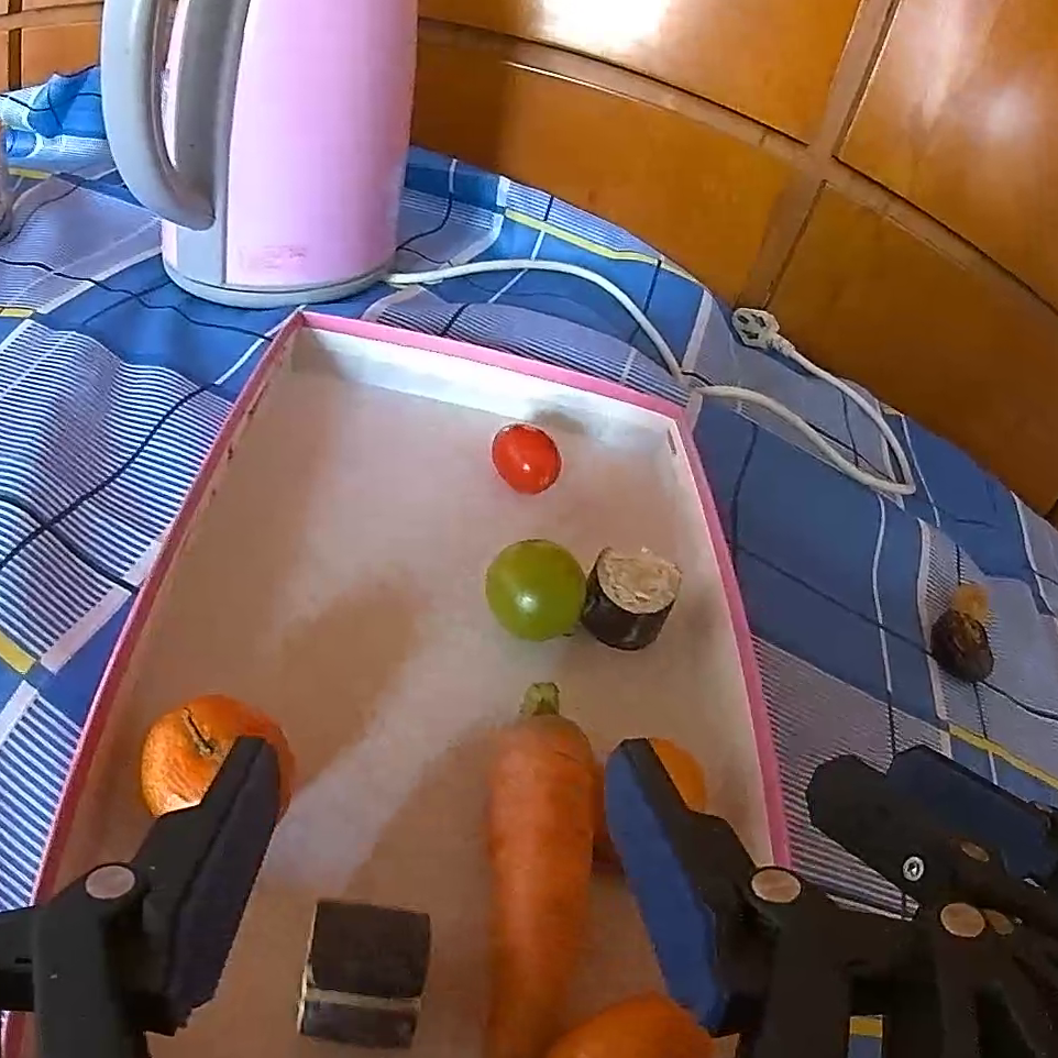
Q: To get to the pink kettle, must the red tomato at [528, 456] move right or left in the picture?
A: left
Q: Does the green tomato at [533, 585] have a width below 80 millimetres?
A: yes
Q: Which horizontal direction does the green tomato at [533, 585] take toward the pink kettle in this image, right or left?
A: left
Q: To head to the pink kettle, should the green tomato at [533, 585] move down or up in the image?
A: up
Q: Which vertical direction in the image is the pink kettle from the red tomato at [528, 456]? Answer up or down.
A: up
